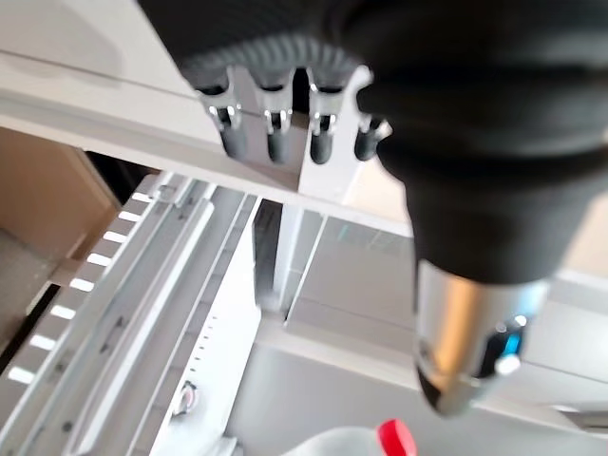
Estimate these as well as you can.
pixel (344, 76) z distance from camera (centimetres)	12
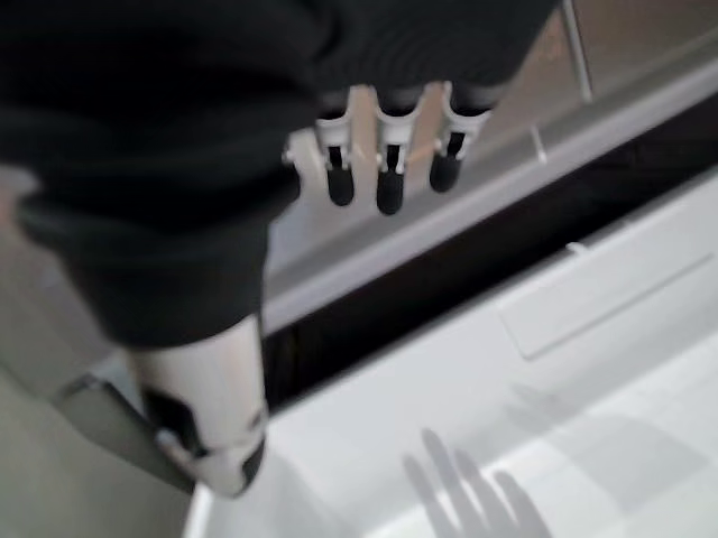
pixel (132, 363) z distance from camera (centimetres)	7
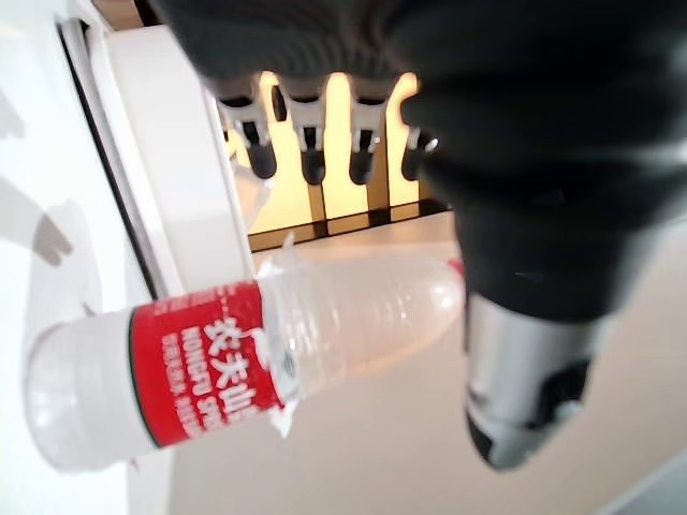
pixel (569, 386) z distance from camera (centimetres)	7
